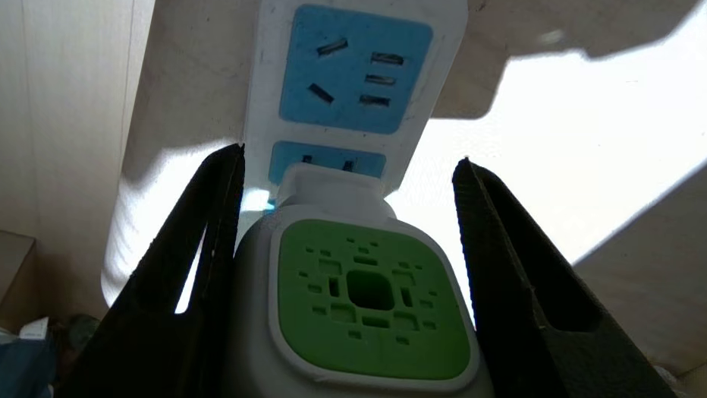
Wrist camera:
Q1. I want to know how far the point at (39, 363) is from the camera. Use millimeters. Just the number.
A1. 1070

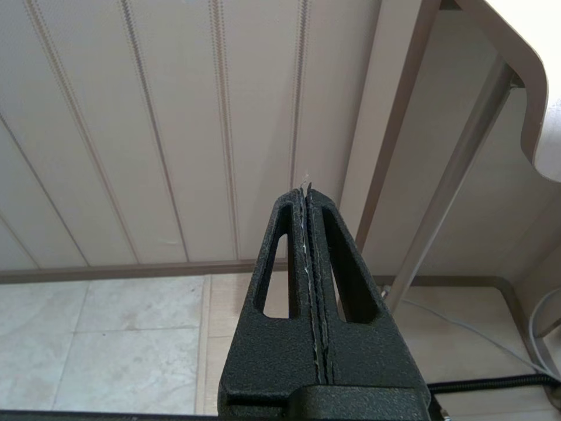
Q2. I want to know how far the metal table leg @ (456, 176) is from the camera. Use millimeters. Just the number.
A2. 363

